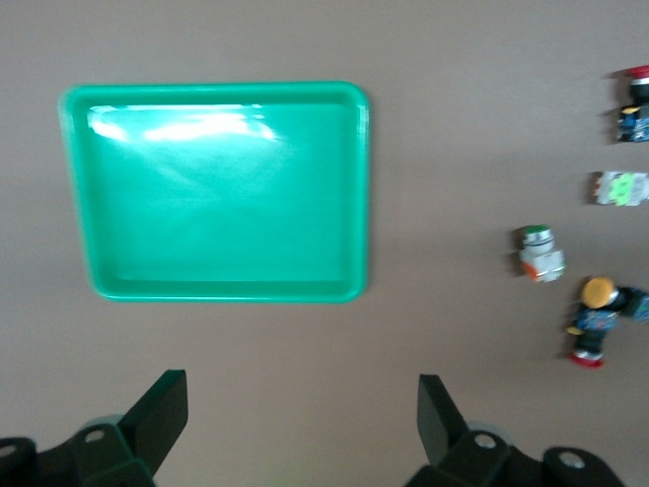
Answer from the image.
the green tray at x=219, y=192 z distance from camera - 47.3 cm
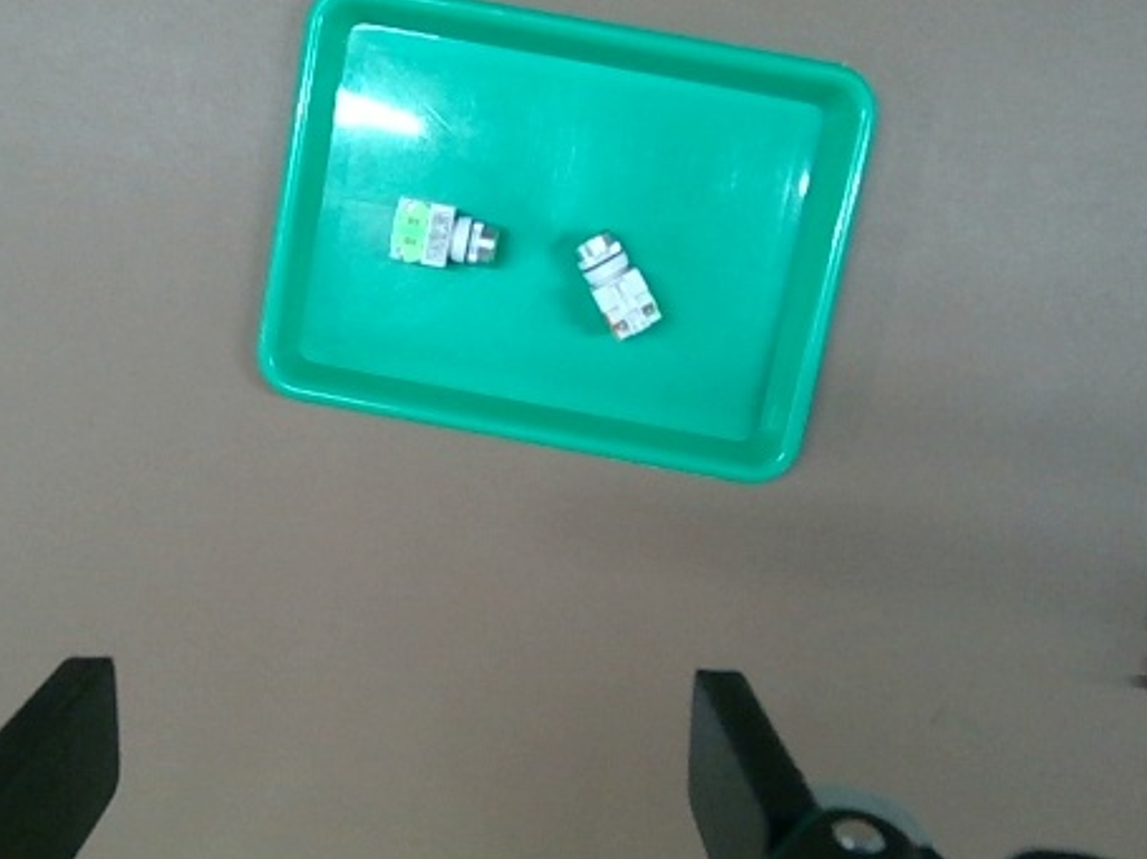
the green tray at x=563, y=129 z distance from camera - 59.9 cm
